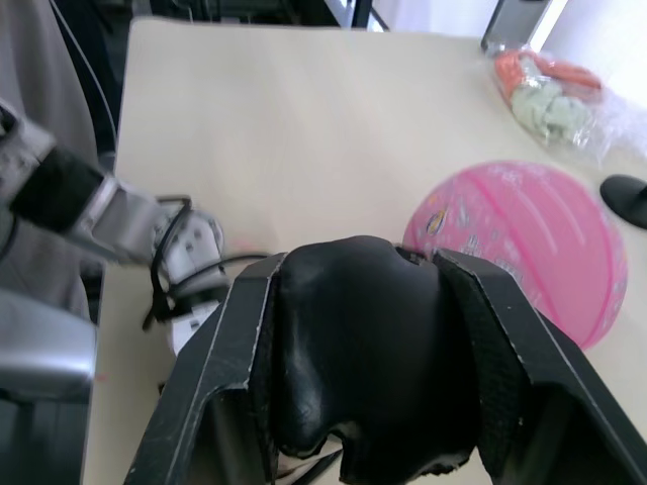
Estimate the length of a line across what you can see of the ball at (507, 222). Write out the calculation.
Physical span: about 15.6 cm
Opposite edges: (442, 185), (625, 290)
Span in pixels = sqrt((625 - 442)^2 + (290 - 185)^2) = 211 px
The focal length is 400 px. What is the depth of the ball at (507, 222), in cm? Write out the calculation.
Distance from the camera = focal length * physical span / span in pixels = 400 * 15.6 / 211 = 29.6 cm
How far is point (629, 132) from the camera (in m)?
0.562
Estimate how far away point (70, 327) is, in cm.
48.3
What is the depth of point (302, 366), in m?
0.068
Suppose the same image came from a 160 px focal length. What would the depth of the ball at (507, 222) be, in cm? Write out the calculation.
Distance from the camera = focal length * physical span / span in pixels = 160 * 15.6 / 211 = 11.8 cm
